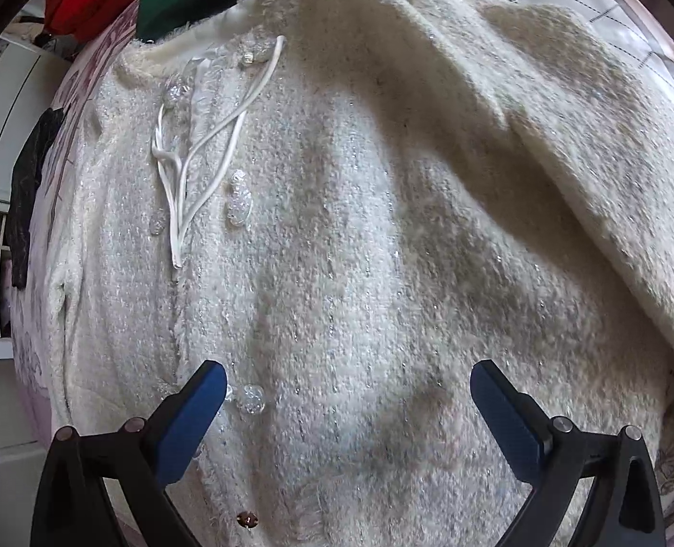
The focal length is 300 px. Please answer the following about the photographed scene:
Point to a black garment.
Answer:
(34, 180)

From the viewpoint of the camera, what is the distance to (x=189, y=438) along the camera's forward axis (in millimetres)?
73

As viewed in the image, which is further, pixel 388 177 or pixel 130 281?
pixel 130 281

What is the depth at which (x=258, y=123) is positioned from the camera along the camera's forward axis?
0.147m

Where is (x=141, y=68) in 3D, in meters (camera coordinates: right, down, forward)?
(-0.201, -0.207, 0.193)

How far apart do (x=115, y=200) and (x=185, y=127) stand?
10.1 cm

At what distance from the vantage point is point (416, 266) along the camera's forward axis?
11.8cm

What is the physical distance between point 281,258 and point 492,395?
0.104m

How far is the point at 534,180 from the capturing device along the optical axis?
0.106m

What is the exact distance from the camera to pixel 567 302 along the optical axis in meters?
0.098

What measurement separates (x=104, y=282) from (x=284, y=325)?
0.185 m

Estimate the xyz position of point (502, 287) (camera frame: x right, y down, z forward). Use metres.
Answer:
(0.069, 0.006, 0.109)

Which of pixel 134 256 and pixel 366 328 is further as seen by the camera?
pixel 134 256

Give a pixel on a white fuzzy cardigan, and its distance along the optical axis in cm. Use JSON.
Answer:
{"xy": [345, 248], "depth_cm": 12.4}

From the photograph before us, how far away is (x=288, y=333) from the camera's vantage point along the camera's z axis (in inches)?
4.92

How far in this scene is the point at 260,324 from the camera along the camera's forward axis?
0.131 meters

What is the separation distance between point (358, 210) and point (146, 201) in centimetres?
15.8

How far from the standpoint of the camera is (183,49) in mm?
180
